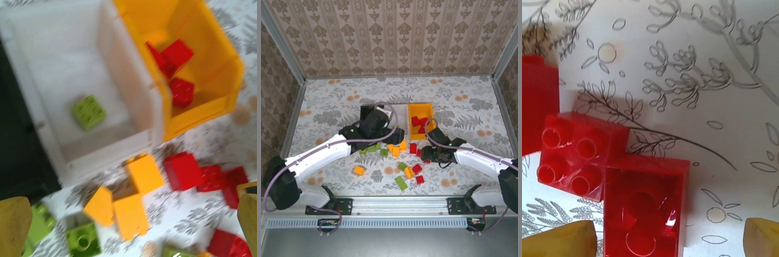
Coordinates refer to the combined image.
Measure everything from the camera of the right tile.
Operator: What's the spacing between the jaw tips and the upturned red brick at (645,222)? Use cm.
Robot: 1.4
